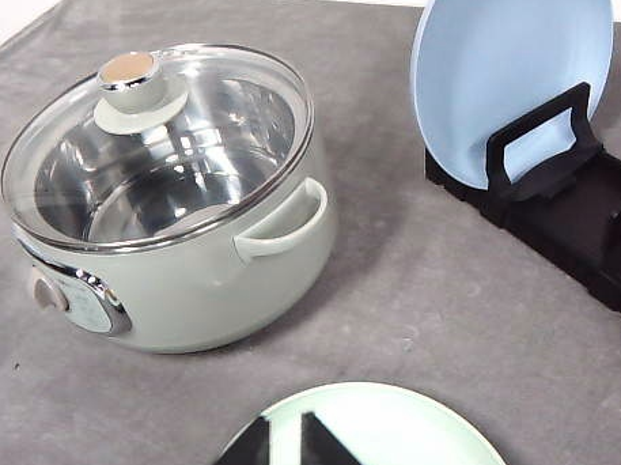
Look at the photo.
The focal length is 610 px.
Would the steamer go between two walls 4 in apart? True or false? false
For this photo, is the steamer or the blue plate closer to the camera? Measured from the camera, the closer of the steamer and the blue plate is the steamer.
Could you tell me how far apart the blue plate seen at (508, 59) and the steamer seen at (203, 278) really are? Measured in 3D, the distance from the blue plate to the steamer is 12.4 in.
